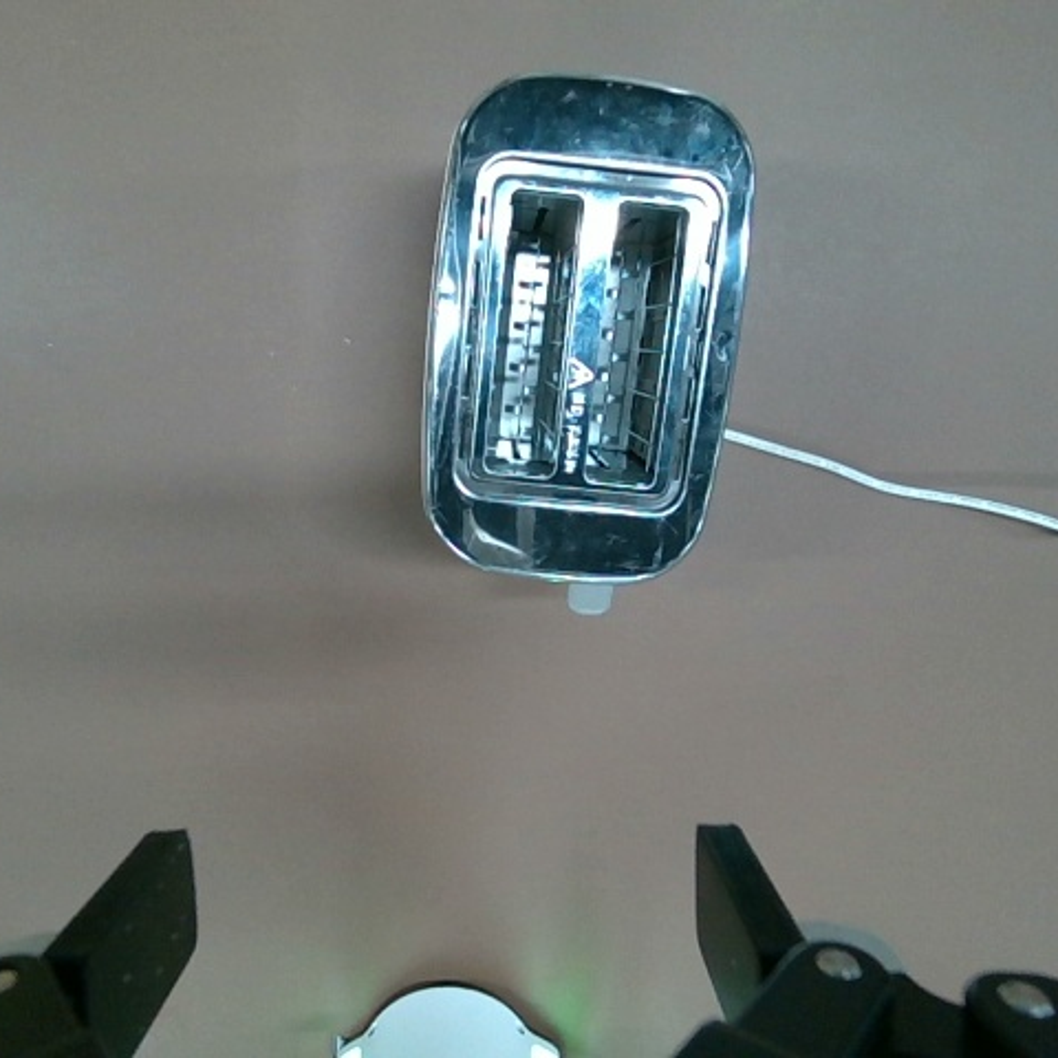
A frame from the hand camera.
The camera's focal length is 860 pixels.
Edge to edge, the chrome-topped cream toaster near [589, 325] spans 15.5 centimetres.
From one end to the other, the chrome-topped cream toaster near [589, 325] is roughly 24.6 centimetres.
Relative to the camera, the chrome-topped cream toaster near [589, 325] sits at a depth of 42.5 centimetres.
